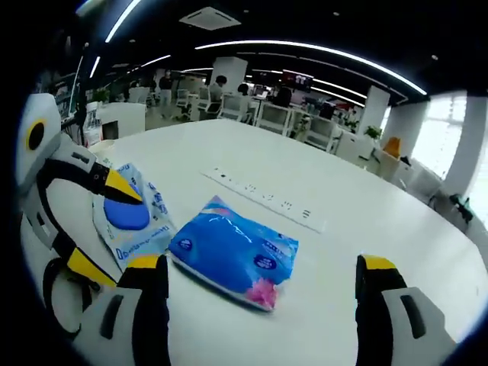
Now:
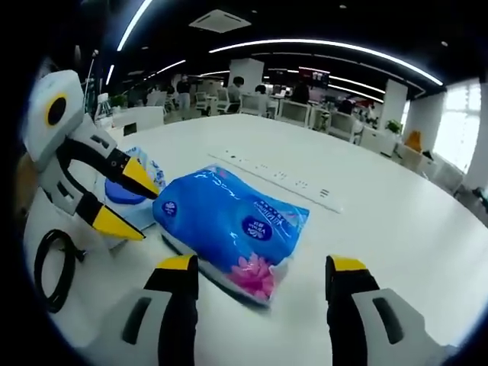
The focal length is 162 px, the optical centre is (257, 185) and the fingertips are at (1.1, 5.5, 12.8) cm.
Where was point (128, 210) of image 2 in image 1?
[137, 238]
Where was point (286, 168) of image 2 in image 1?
[272, 187]
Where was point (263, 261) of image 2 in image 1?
[267, 282]
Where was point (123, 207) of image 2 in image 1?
[128, 233]
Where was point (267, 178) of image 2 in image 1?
[256, 199]
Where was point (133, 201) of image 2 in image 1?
[139, 227]
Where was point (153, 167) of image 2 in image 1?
[150, 188]
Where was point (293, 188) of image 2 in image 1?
[279, 210]
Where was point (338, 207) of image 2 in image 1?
[320, 227]
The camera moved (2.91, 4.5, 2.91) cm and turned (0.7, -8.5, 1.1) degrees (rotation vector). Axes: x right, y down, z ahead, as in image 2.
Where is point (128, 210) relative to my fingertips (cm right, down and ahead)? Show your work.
Same point in image 1: (137, 238)
Lens distortion: significant, but it mostly cancels in the depth
Without the rotation = (137, 238) rotated by (-0.7, 8.5, -1.1) degrees = (171, 237)
Disparity in x = 171 - 128 = 43 px
Pixels from centre = 171 - 257 = -86 px
Depth = (focal length * move right - pixels from centre * move ahead) / disparity = (162 * 2.91 - (-86) * 2.91) / 43 = (471.42 - (-250.26)) / 43 = 721.68 / 43 = 16.8 cm
Right of the camera ~ -17.8 cm
Down from the camera ~ 3.6 cm
From the fingertips = (right, down, depth) - fingertips = (-17.8, 3.6, 16.8) - (1.1, 5.5, 12.8) = (-18.9, -1.9, 4.0) cm
Would closing now pinch that exact spot? no
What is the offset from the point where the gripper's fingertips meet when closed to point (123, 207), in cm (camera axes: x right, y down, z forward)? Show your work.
Same point in image 1: (128, 233)
Lens distortion: too large to triangulate
Depth ~ 16.1 cm
Right of the camera ~ -18.3 cm
Down from the camera ~ 3.0 cm
From the fingertips = (right, down, depth) - fingertips = (-18.3, 3.0, 16.1) - (1.1, 5.5, 12.8) = (-19.4, -2.5, 3.3) cm
Would closing now pinch that exact spot? no
